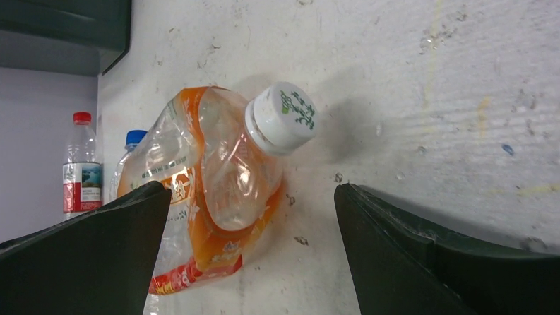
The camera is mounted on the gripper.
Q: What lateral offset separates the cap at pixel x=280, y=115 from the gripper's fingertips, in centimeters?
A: I'd say 1.2 cm to the right.
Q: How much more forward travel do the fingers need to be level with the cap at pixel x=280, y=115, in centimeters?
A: 0.9 cm in the pointing direction.
